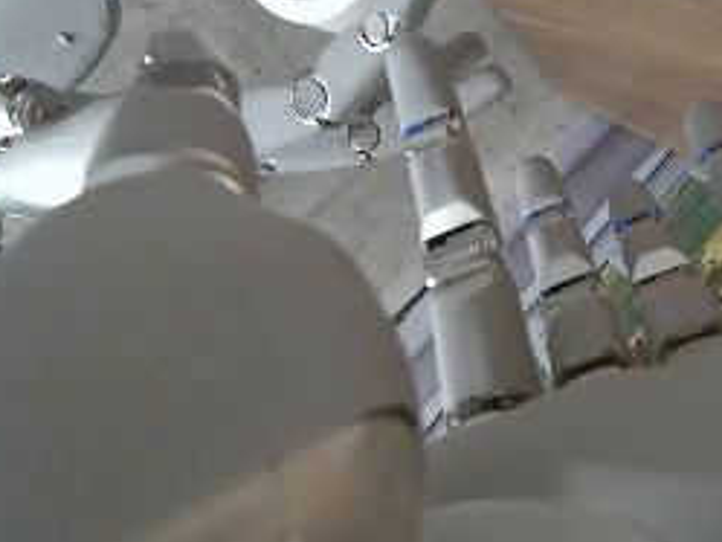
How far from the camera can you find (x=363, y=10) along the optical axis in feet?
0.712

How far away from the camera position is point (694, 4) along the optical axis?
1.449ft

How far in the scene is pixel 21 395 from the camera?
0.057 m

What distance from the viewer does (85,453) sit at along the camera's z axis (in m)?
0.054

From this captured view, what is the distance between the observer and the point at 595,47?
70.2cm

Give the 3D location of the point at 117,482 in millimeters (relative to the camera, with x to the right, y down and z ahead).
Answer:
(-16, 13, 53)

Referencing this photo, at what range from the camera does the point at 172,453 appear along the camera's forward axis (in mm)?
53

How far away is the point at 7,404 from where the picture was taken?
0.187 ft

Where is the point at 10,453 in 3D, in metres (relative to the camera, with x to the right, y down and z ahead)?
(-0.023, 0.012, 0.055)

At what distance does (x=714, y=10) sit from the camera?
16.71 inches

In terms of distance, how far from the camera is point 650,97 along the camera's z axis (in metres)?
0.667
